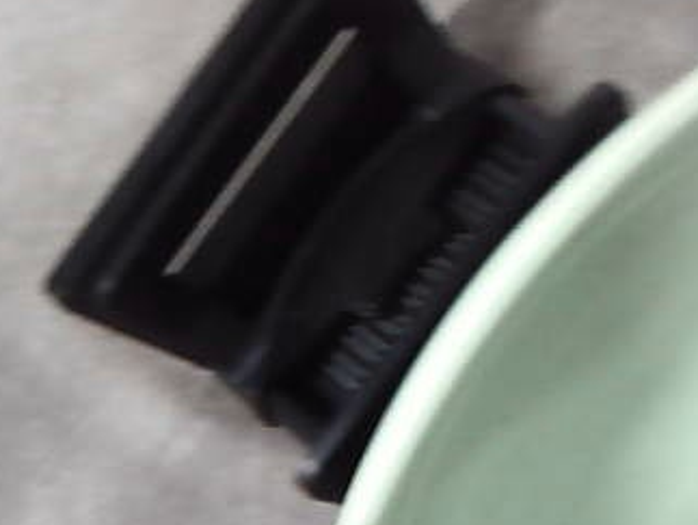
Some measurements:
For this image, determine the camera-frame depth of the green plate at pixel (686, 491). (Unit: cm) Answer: 15.2
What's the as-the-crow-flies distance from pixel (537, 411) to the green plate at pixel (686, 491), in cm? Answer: 3.5
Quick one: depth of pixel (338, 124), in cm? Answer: 26.0
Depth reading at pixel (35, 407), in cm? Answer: 31.9
